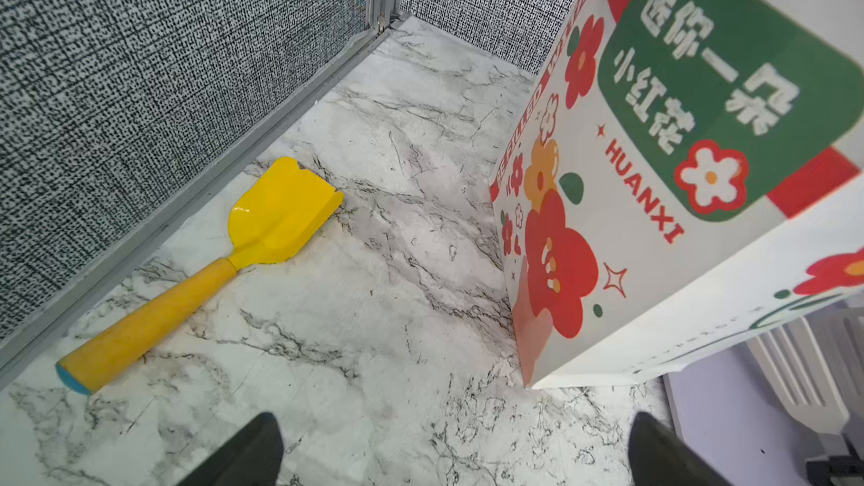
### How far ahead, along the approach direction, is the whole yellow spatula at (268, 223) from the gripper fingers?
0.206 m

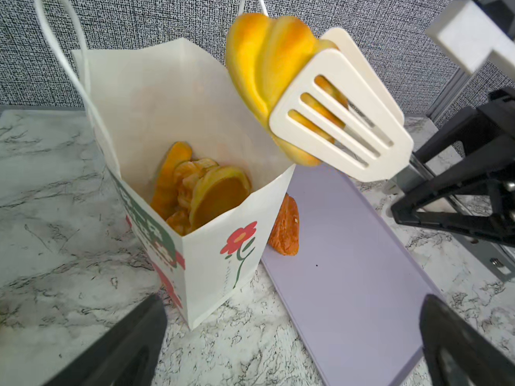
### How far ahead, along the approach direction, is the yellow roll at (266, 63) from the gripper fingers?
0.084 m

